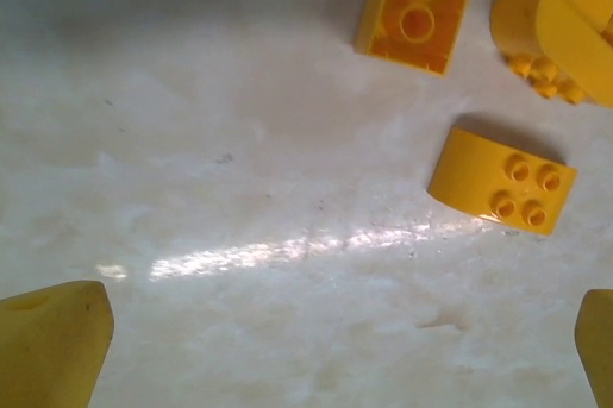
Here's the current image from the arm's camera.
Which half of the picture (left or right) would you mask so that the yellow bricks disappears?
Right
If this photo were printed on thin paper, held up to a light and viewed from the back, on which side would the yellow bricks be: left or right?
Left
